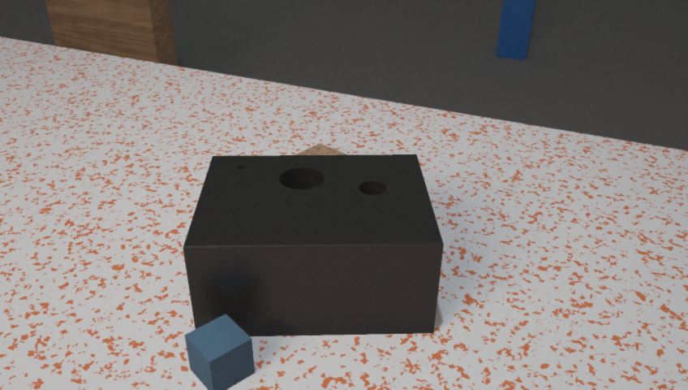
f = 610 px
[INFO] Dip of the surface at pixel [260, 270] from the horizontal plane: 90 degrees
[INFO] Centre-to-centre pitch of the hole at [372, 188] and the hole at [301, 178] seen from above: 2 in
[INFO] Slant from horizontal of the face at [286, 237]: 0 degrees
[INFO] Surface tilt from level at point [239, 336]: 0 degrees
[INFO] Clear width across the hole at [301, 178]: 1 in
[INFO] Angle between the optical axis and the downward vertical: 59 degrees
